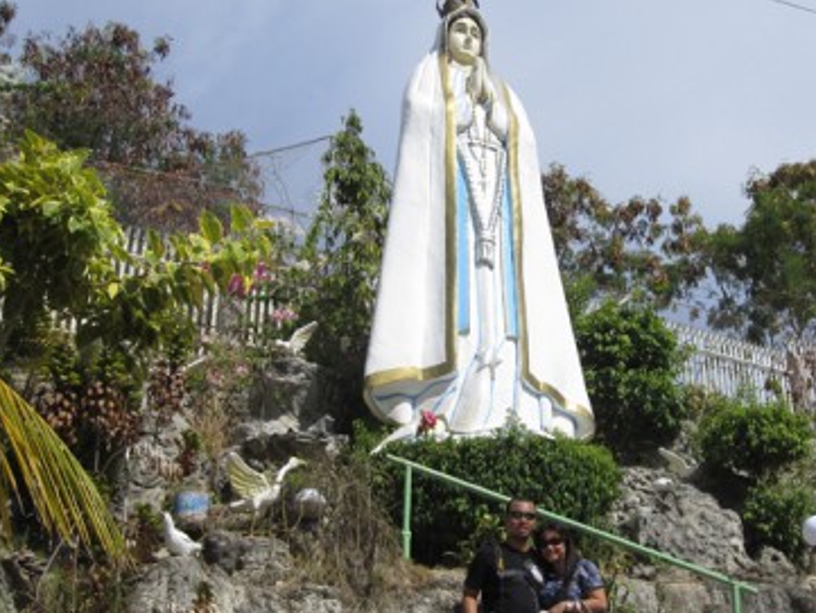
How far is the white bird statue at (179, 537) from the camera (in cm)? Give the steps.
Edges: (162, 513), (201, 550)
Physical size ≈ 33.9 cm
Size in pixels = √((201 − 162)² + (550 − 513)²) = 54 px
Focal length ≈ 1520 px
Depth = focal length × physical size ÷ size in pixels = 1520 × 33.9 ÷ 54 = 954.2 cm
